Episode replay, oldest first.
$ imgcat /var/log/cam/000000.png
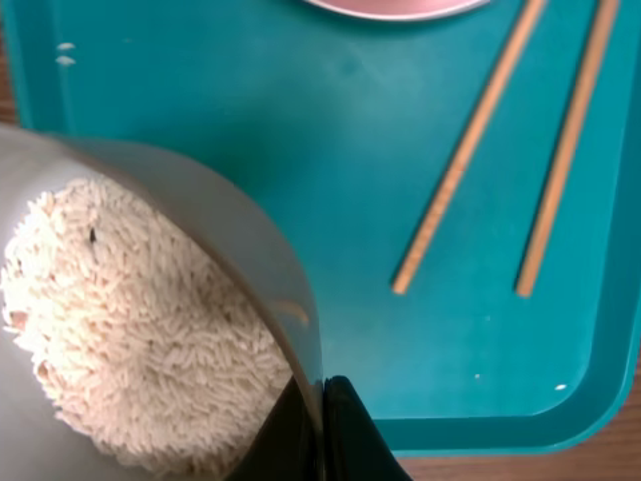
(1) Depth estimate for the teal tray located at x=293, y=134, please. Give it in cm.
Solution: 21.1 centimetres
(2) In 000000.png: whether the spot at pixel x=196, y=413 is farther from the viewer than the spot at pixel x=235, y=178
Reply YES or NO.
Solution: NO
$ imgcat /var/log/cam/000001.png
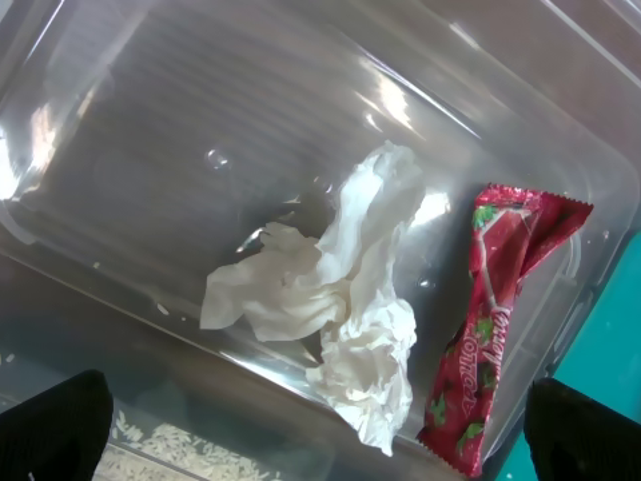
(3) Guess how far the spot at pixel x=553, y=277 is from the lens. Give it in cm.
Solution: 24.9 centimetres
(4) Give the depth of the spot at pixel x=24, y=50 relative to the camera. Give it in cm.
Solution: 18.6 centimetres
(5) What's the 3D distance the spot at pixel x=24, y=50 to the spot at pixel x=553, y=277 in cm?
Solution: 28.9 centimetres
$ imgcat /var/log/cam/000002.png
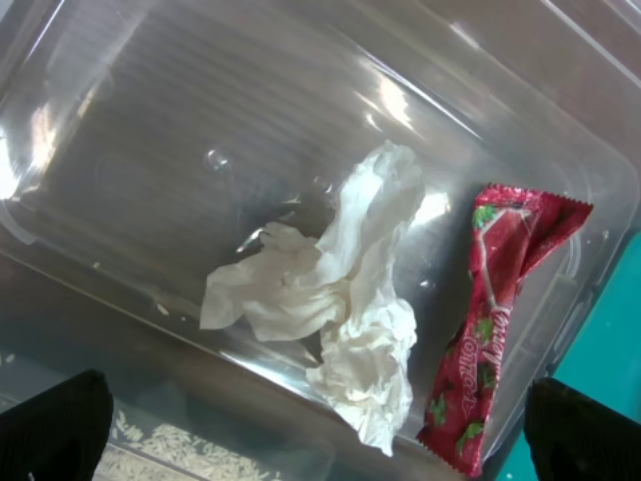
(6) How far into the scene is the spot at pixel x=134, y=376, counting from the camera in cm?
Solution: 21.1 centimetres
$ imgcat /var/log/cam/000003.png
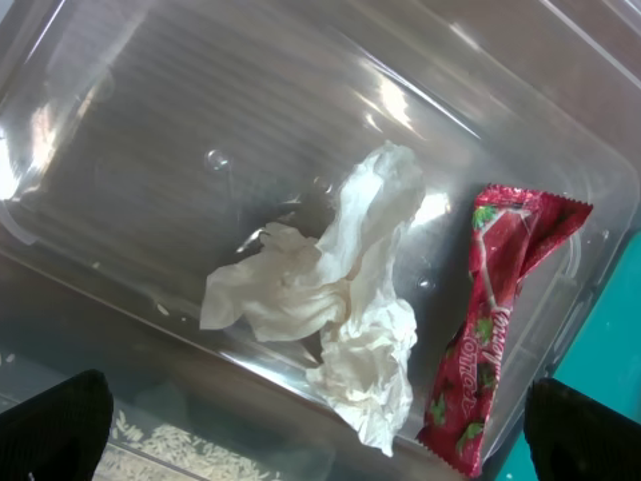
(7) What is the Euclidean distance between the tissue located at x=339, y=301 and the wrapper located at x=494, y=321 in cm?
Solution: 7.7 centimetres
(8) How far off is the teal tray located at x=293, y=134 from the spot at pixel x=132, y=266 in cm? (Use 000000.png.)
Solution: 11.4 centimetres
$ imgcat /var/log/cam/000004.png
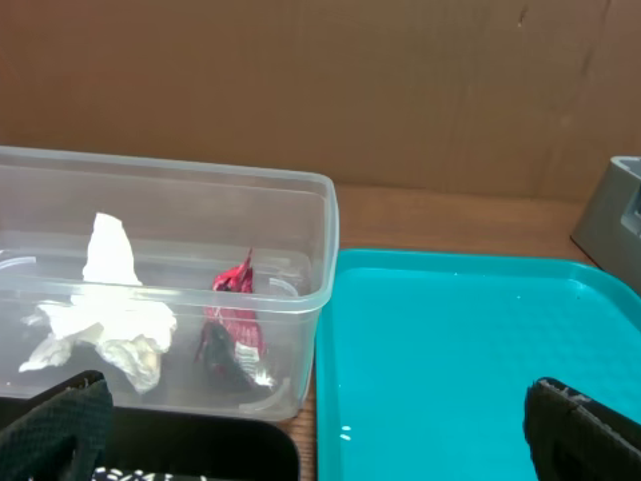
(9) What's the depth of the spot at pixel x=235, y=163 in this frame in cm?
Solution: 61.4 centimetres
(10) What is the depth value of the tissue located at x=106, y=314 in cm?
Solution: 22.7 centimetres
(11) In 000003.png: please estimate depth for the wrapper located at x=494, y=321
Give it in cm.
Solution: 19.5 centimetres
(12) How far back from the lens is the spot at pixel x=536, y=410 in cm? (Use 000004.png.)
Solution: 9.2 centimetres
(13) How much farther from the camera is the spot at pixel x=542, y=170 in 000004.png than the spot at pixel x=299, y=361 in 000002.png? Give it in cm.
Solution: 37.9 centimetres
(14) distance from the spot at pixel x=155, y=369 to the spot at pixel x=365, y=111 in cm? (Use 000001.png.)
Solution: 16.5 centimetres
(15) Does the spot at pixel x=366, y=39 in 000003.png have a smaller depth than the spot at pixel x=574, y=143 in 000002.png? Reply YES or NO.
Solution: YES
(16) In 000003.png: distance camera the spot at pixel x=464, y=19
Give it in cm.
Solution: 21.9 centimetres
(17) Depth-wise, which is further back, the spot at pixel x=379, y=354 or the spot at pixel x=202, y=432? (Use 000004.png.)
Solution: the spot at pixel x=379, y=354
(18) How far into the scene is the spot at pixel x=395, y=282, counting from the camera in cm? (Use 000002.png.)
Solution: 23.2 centimetres
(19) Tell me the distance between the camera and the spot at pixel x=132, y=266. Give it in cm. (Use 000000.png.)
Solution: 12.1 centimetres
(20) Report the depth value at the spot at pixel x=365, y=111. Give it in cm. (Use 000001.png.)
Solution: 21.8 centimetres
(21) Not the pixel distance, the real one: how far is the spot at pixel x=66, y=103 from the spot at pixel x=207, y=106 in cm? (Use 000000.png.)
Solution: 6.9 centimetres
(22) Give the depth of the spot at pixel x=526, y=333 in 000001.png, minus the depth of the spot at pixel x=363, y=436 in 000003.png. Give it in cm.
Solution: 7.0 centimetres
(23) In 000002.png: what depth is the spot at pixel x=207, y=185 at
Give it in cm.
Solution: 20.8 centimetres
